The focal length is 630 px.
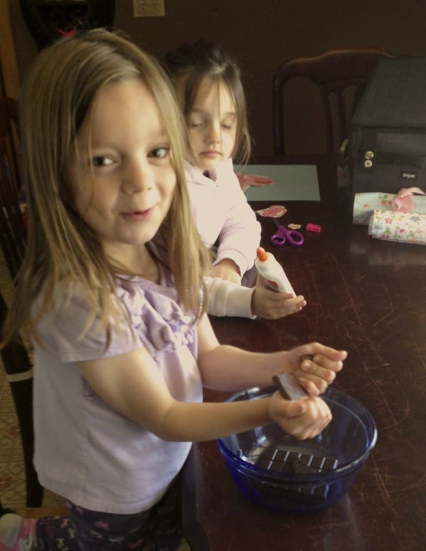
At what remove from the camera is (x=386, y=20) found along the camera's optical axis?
2830mm

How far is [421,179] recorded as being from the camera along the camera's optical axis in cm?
141

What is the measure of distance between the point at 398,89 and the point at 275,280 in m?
0.73

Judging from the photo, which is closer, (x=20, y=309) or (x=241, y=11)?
(x=20, y=309)

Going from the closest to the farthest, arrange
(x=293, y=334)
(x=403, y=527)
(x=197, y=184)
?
(x=403, y=527) < (x=293, y=334) < (x=197, y=184)

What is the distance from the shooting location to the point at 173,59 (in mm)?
1313

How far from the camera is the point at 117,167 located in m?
0.74

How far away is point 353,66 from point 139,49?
4.76 ft

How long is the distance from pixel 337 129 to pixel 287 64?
1229mm

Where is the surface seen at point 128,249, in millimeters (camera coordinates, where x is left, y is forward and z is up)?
(116, 868, 36)

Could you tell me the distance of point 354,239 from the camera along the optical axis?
138cm

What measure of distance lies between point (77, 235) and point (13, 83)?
2469mm

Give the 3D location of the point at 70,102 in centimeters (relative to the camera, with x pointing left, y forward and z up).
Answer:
(16, 71, 19)

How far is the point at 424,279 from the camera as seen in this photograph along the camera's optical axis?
1.22 meters

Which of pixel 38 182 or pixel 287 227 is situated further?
pixel 287 227

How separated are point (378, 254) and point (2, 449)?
1.32m

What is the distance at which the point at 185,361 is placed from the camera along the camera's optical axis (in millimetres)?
899

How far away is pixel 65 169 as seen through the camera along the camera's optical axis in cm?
74

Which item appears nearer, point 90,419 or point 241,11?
point 90,419

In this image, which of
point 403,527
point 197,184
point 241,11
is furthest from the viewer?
point 241,11

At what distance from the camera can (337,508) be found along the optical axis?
0.72m

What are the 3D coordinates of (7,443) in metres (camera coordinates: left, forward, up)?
(0.65, 1.98, -0.53)

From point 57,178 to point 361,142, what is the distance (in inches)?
34.0
